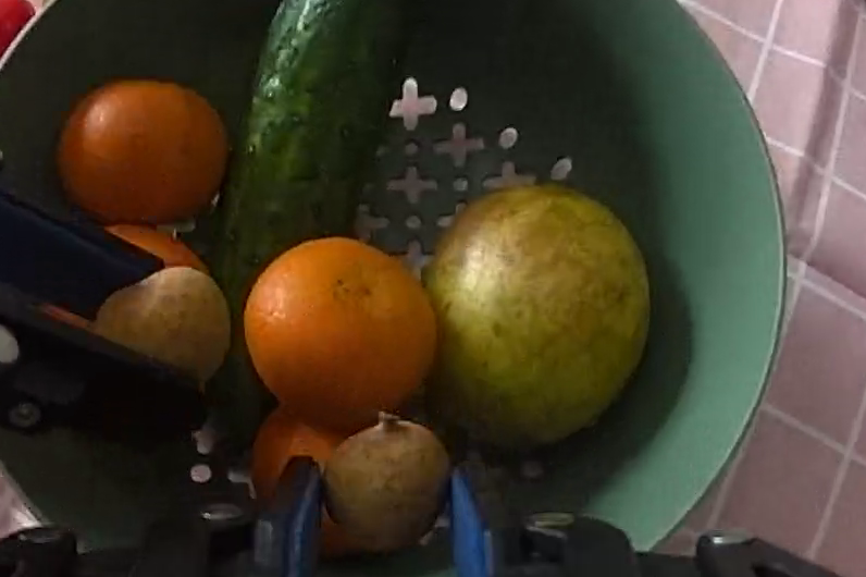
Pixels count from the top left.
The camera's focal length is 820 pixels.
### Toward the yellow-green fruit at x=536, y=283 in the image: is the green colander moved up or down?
down

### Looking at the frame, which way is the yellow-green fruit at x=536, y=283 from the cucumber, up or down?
down

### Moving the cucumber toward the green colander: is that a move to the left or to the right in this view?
right

